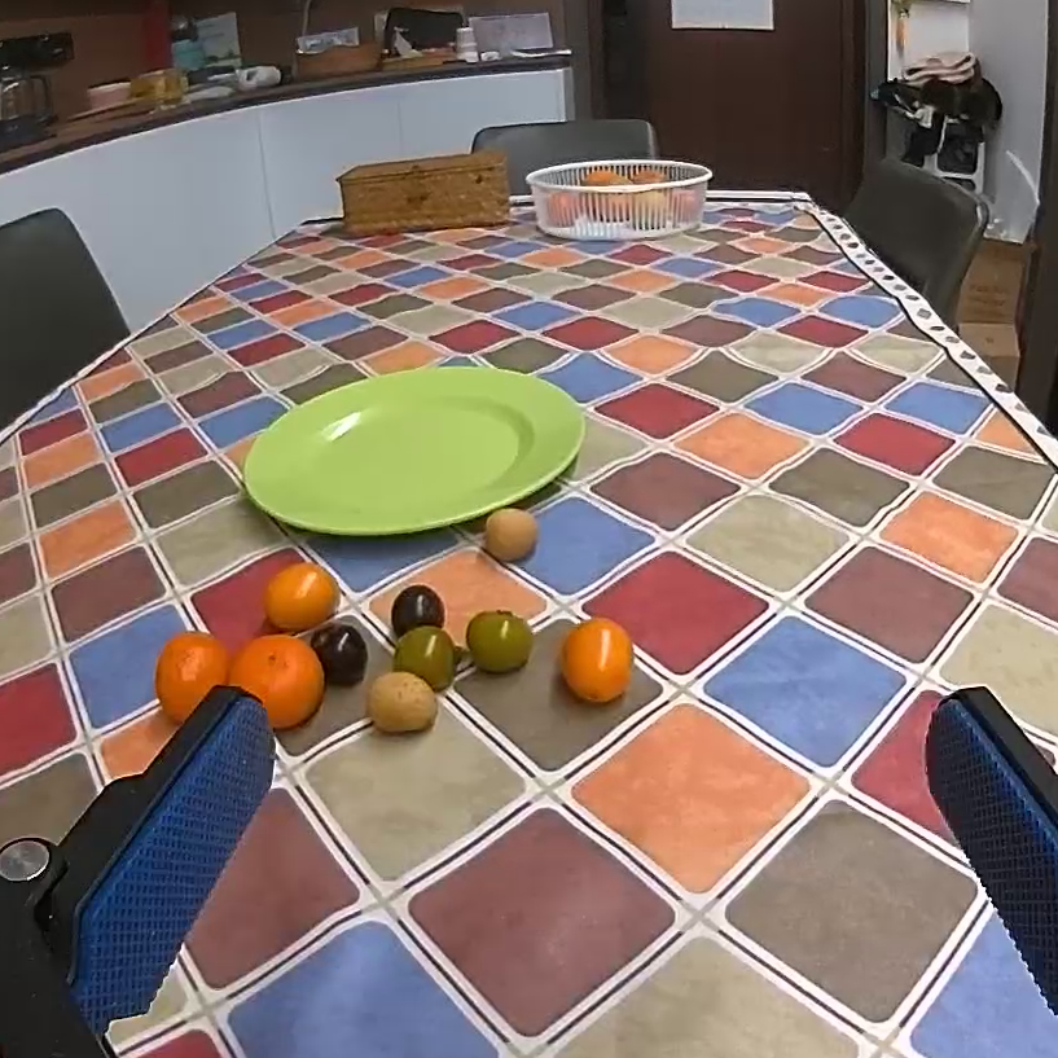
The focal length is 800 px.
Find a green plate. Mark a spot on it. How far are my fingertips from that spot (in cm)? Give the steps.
Where the fingertips would meet: at (606, 674), depth ≈ 12.9 cm
Green plate: at (418, 447), depth ≈ 50.4 cm
Ahead = object depth - fingertip depth = 50.4 - 12.9 = 37.5 cm
Right of the fingertips ≈ -11.7 cm
Down from the fingertips ≈ -4.1 cm
Total distance = √(ahead² + right² + down²) = √(37.5² + (-11.7)² + (-4.1)²) = 39.5 cm
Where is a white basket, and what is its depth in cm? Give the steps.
Pixel: (655, 196)
Opposite edges: (532, 199), (705, 199)
Apparent size = 705 - 532 = 173 px
True size ≈ 22.7 cm
Distance from the camera = focal length × true size / apparent size = 800 × 22.7 / 173 = 105.0 cm
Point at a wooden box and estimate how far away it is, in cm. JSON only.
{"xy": [461, 191], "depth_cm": 109.3}
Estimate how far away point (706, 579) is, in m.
0.380
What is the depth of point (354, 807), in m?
0.264
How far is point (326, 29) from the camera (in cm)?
207.3
